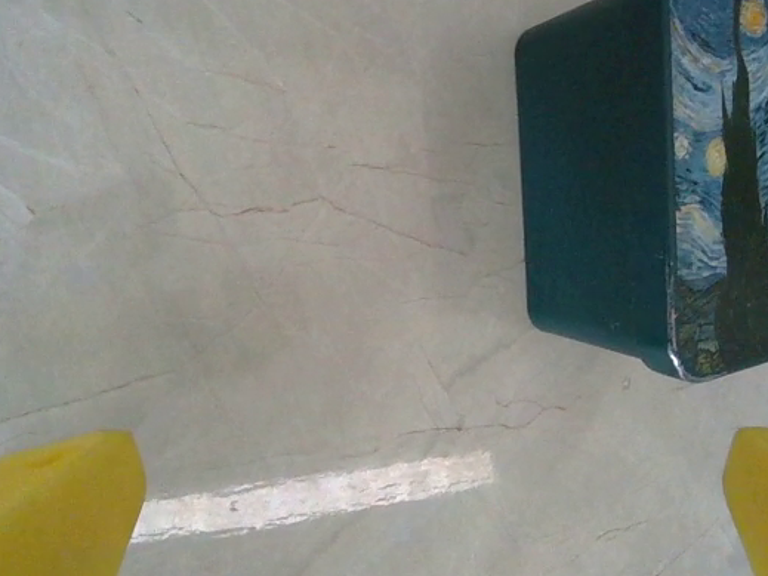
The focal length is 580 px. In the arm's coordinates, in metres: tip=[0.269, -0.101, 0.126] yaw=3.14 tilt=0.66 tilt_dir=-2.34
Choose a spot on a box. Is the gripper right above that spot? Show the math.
Box: pixel (713, 111)
Where the gripper would land: (268, 350)
Error right in the picture ≈ 0.114 m
Error up in the picture ≈ 0.074 m
Picture right, in the arm's axes = (cos(yaw), sin(yaw)) = (cos(3.14), sin(3.14)) = (-1.000, 0.002)
Picture up, in the arm's axes = (-sin(yaw), cos(yaw)) = (-0.002, -1.000)
Move = error right × picture right + error up × picture up = 0.114 × (-1.000, 0.002) + 0.074 × (-0.002, -1.000) = (-0.114, -0.074) m
New position = tip + move = (0.269, -0.101) + (-0.114, -0.074) = (0.155, -0.175) m
Length of the move = √((-0.114)² + (-0.074)²) = 0.136 m
Lined up (within 0.02 m)? 0.136 ≥ 0.02, so no
